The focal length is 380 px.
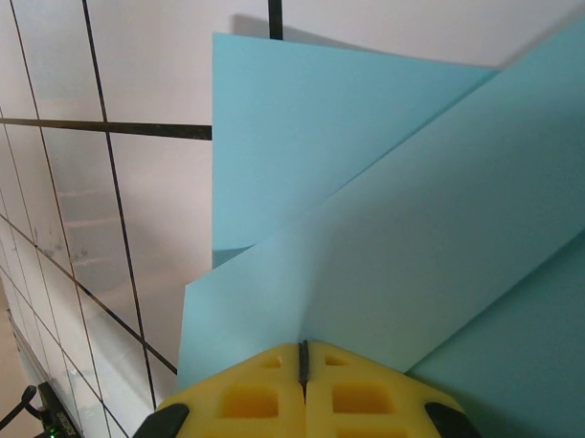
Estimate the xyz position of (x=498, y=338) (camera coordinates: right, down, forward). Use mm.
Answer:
(33, 19, 60)

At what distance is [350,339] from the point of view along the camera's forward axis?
8.1 cm

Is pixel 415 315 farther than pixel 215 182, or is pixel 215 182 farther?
pixel 215 182

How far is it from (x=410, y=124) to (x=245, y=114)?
0.133 ft

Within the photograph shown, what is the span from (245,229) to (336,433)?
5.4cm

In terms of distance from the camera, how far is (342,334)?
0.269 feet

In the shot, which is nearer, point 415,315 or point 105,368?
point 415,315

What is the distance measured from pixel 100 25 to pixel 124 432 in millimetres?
248

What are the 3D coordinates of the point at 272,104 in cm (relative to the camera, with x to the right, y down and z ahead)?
(-0.4, -2.4, 8.1)

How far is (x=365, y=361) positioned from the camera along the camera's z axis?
0.253ft

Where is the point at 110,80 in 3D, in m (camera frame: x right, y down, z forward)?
(-0.066, -0.050, 0.138)

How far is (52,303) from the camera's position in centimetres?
32.6

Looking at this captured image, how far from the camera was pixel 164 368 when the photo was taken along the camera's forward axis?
0.556 feet

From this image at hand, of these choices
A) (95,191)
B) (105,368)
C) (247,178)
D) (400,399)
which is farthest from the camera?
(105,368)

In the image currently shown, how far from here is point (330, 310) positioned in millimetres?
83

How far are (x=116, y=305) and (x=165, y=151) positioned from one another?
0.369ft

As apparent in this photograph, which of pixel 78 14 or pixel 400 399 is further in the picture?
pixel 78 14

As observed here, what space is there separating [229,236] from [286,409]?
52 mm

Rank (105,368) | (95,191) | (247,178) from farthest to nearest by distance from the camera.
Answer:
1. (105,368)
2. (95,191)
3. (247,178)

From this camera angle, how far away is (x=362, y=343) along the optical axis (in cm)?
7.9

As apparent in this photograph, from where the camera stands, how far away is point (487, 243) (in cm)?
5.7

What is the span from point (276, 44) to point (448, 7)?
0.035 metres

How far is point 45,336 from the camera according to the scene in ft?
1.304
